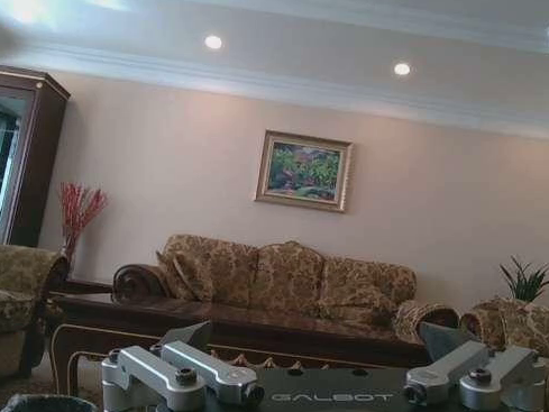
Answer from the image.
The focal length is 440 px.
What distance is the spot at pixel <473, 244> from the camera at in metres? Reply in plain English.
Maybe 3.84 m.
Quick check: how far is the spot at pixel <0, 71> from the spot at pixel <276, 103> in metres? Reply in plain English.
Roughly 2.25 m.
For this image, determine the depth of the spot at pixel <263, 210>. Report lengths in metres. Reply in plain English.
I'd say 3.91 m.
